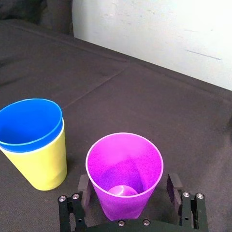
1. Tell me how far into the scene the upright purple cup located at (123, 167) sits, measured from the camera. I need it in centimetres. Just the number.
21.0
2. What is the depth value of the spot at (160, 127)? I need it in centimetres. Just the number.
30.9
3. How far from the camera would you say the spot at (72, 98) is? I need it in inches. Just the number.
14.3
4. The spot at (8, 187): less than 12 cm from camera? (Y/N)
N
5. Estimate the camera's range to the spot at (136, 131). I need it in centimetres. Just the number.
30.1
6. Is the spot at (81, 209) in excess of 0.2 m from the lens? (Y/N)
N
